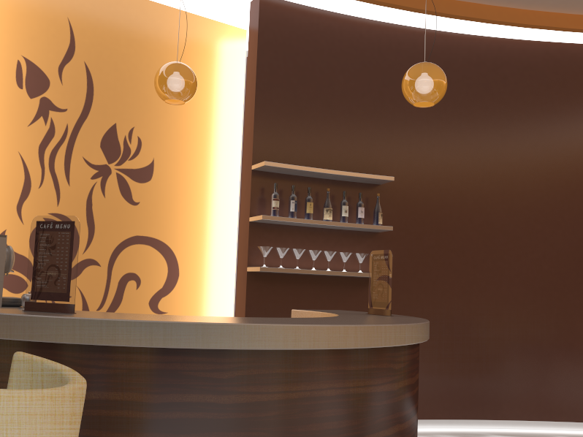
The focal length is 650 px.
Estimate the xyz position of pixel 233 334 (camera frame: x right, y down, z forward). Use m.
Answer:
(-0.22, 0.45, 2.48)

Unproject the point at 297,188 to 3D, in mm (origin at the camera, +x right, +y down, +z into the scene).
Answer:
(54, -266, 5717)

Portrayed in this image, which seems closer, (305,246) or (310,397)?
(310,397)

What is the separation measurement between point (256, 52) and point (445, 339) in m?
3.14

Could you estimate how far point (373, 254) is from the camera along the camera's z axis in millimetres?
4237

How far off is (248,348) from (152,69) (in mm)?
3997

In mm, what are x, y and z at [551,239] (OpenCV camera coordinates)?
(2514, 203, 6325)

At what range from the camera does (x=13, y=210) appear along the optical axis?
5080mm

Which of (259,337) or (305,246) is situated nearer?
(259,337)

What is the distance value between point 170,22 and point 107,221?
196 centimetres

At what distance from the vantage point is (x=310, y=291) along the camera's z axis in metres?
5.68

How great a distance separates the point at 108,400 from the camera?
2437 mm

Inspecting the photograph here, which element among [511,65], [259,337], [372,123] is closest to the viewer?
[259,337]

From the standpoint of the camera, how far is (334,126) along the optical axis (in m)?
5.92

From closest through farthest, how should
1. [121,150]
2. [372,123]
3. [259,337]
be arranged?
[259,337]
[121,150]
[372,123]

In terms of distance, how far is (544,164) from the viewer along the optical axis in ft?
21.0

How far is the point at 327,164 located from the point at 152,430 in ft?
12.3

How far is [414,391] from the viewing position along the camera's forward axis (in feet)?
10.9

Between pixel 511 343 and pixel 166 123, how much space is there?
3.83m

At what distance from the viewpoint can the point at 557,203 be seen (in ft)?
20.9

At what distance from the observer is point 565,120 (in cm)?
646

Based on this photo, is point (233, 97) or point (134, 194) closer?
point (134, 194)

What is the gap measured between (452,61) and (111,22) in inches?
127
